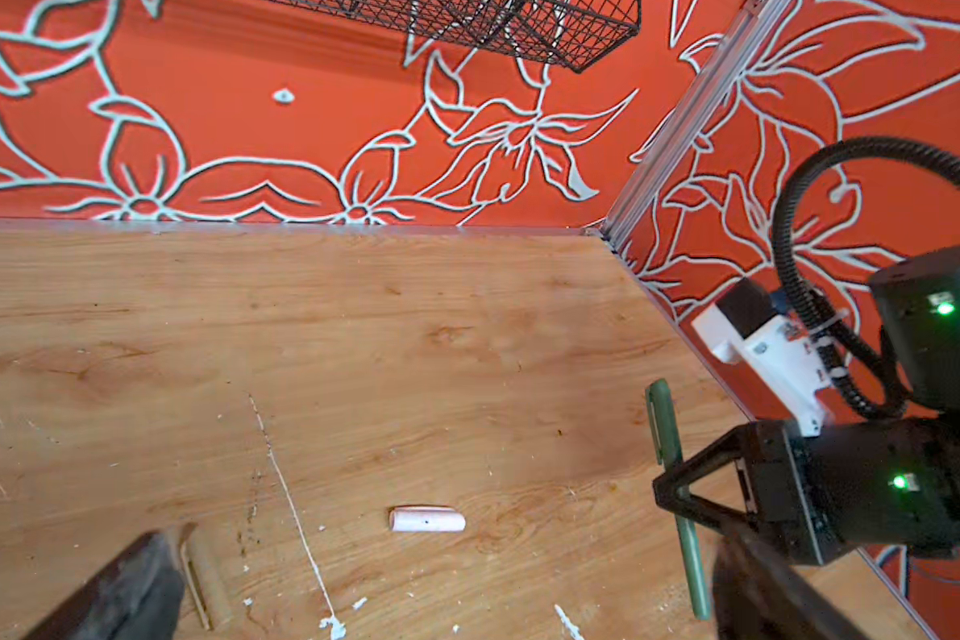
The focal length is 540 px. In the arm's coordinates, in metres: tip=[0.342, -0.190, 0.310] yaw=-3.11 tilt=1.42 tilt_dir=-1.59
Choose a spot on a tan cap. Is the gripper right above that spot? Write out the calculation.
Tan cap: pixel (206, 573)
Spot straight below the gripper: below the picture
Error right in the picture ≈ -0.044 m
Error up in the picture ≈ 0.118 m
Picture right, in the arm's axes = (cos(yaw), sin(yaw)) = (cos(-3.11), sin(-3.11)) = (-1.000, -0.032)
Picture up, in the arm's axes = (-sin(yaw), cos(yaw)) = (0.032, -1.000)
Move = error right × picture right + error up × picture up = -0.044 × (-1.000, -0.032) + 0.118 × (0.032, -1.000) = (0.048, -0.117) m
New position = tip + move = (0.342, -0.190) + (0.048, -0.117) = (0.390, -0.307) m
Distance to move = √(0.048² + (-0.117)²) = 0.126 m
Lined up (within 0.02 m)? 0.126 ≥ 0.02, so no
